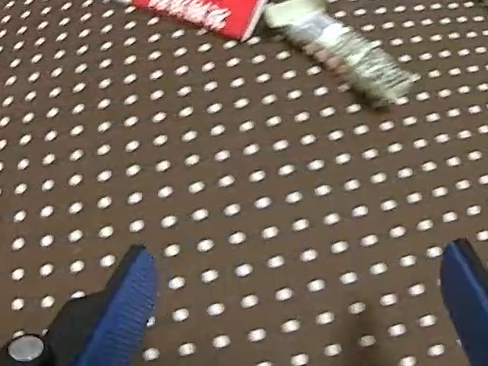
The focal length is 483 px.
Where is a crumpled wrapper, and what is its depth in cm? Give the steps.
Pixel: (340, 50)
Endpoints: (280, 1), (404, 98)
Size in the image = sqrt((404 - 280)^2 + (98 - 1)^2) = 157 px
Real size ≈ 7.5 cm
Depth = focal length * real size / size in the image = 483 * 7.5 / 157 = 23.1 cm
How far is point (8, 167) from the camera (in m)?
0.171
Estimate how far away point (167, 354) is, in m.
0.141
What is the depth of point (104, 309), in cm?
8.6
